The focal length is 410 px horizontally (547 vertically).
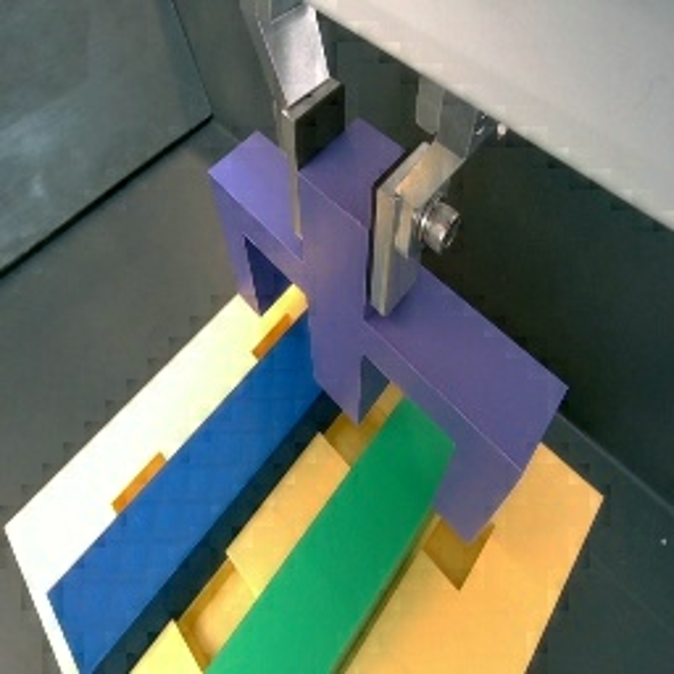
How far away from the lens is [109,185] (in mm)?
425

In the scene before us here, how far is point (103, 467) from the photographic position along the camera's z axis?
0.24 meters

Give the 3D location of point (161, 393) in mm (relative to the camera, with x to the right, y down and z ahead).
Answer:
(-105, 27, 258)

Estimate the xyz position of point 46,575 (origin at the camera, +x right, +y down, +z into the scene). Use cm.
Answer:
(-14.8, 9.4, 21.3)

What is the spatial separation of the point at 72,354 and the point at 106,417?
0.209 feet

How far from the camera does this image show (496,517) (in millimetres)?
214

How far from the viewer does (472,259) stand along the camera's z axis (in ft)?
0.99

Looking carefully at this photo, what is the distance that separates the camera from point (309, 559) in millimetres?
184

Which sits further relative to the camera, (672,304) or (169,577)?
(672,304)

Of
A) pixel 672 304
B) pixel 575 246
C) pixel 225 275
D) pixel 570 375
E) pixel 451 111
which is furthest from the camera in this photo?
pixel 225 275

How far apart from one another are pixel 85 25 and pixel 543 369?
1.618ft

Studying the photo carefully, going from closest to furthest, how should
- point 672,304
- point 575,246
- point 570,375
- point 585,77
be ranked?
point 585,77
point 672,304
point 575,246
point 570,375

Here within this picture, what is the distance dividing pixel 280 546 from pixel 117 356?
20.7 cm

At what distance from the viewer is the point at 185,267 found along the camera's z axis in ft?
1.24

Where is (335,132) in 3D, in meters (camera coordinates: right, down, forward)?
(0.002, -0.053, 0.142)

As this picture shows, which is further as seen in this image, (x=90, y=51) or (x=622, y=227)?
(x=90, y=51)

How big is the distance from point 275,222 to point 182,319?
0.680 feet

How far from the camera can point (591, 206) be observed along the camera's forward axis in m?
0.23

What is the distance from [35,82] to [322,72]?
407mm

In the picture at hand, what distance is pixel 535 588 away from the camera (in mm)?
198

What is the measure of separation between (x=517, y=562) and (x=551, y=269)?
13.8 cm

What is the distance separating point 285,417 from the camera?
8.49 inches

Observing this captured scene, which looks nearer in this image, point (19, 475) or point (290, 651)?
point (290, 651)
